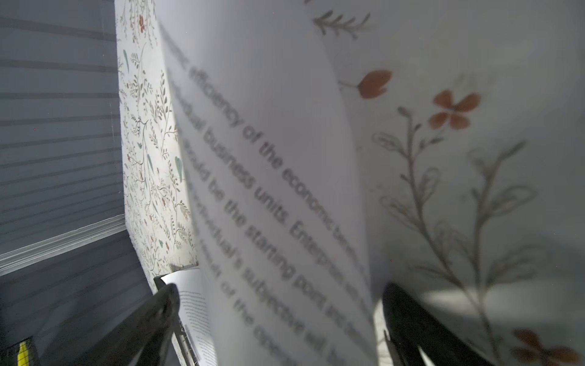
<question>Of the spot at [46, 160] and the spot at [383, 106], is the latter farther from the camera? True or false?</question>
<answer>False</answer>
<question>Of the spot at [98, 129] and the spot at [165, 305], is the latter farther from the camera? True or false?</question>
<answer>False</answer>
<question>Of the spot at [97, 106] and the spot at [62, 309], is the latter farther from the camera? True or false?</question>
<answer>True</answer>
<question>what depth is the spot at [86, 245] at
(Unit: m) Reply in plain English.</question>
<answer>The estimated depth of the spot at [86, 245] from the camera is 0.744 metres.</answer>
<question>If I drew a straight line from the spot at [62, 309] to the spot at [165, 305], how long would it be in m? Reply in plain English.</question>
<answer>The vector from the spot at [62, 309] to the spot at [165, 305] has a length of 0.927 metres.</answer>
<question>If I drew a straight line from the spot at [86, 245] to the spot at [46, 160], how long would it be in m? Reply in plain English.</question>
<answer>The actual distance between the spot at [86, 245] and the spot at [46, 160] is close to 0.455 metres.</answer>
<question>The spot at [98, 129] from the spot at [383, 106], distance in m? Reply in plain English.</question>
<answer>From the spot at [98, 129] to the spot at [383, 106] it is 0.574 metres.</answer>
